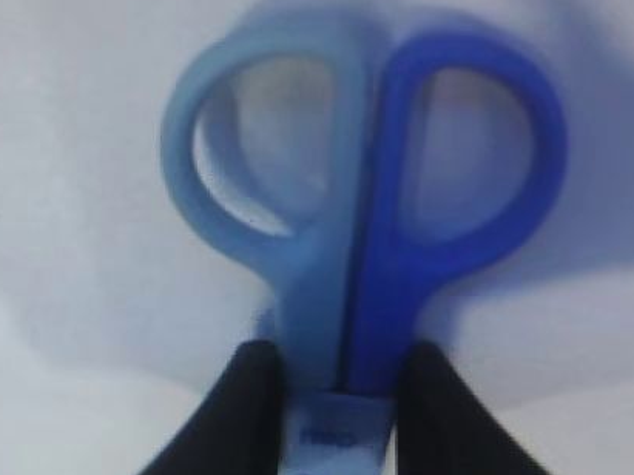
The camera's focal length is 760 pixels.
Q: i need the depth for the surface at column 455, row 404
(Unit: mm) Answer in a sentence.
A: The distance from the camera to the surface at column 455, row 404 is 97 millimeters.
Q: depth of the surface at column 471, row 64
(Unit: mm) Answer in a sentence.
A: From the lens, the surface at column 471, row 64 is about 96 millimeters away.
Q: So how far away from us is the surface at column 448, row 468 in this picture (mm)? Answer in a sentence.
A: Seen from the camera, the surface at column 448, row 468 lies at a depth of 84 millimeters.
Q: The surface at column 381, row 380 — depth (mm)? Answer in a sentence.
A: The z-distance from the camera to the surface at column 381, row 380 is 113 millimeters.
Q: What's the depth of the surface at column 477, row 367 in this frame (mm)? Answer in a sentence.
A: The surface at column 477, row 367 lies at roughly 121 millimeters from the camera.
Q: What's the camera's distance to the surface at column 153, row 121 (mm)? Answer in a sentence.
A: The depth at the surface at column 153, row 121 is 106 millimeters.
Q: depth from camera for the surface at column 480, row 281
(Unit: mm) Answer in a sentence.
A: From where the picture was taken, the surface at column 480, row 281 is about 114 millimeters away.
